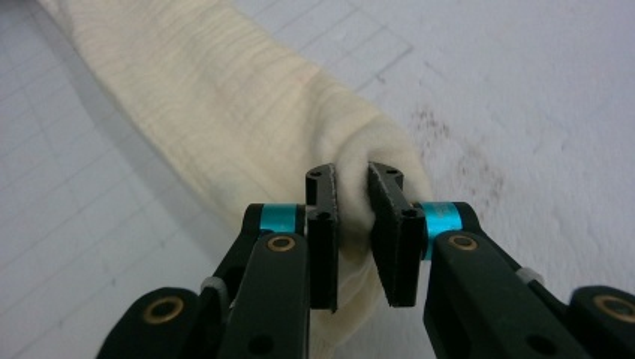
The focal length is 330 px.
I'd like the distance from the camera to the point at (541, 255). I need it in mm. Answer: 111 millimeters
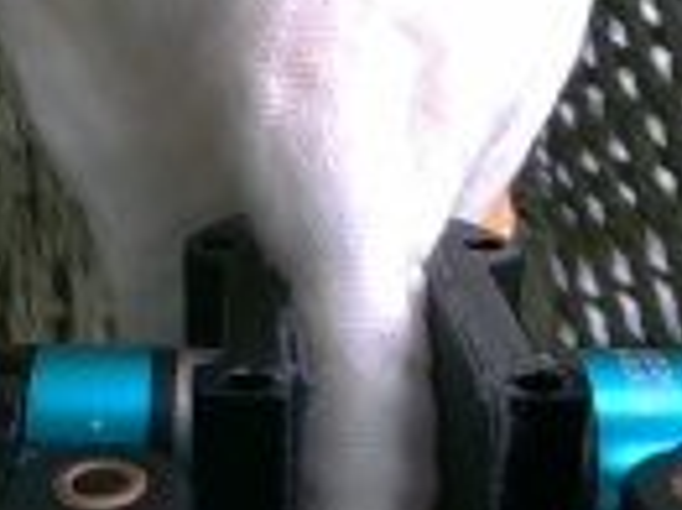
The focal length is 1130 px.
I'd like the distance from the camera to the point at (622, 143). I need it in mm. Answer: 234 millimeters
